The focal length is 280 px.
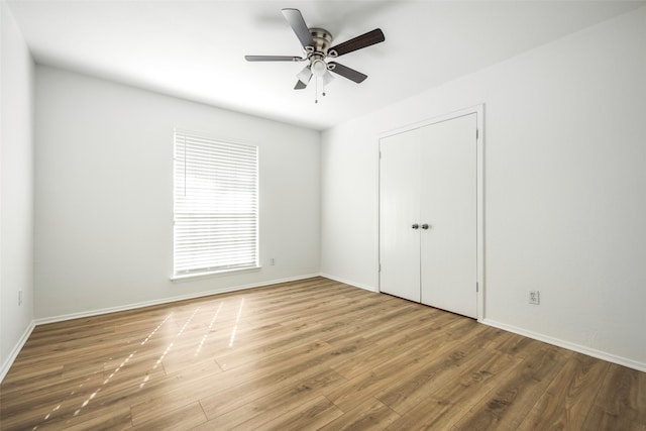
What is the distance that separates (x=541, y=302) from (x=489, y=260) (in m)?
0.53

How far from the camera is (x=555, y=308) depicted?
7.85 ft

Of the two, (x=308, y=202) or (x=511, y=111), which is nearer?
(x=511, y=111)

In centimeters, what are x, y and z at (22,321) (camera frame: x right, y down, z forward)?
(-261, 92, 241)

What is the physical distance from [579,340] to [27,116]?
516cm

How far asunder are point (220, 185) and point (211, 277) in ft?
4.24

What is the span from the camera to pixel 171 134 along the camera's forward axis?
3555mm

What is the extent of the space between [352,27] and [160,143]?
2.66 metres

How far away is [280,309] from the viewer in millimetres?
3268

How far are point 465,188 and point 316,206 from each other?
2610 millimetres

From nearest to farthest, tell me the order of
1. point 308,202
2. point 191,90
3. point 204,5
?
point 204,5 < point 191,90 < point 308,202

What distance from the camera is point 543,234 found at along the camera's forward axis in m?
2.46

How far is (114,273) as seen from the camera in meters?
3.16

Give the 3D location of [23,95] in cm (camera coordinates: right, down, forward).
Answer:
(-258, -103, 239)

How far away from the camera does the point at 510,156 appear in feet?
8.75

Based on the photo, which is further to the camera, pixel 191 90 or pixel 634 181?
pixel 191 90

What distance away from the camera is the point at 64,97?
9.57ft

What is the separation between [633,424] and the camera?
1474 millimetres

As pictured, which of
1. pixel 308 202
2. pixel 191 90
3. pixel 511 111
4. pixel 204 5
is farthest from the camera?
pixel 308 202

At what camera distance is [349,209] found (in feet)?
14.7

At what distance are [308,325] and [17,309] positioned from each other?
243 centimetres

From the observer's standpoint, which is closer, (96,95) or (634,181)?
(634,181)

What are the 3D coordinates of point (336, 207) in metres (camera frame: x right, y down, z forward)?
(0.23, -0.14, 4.73)
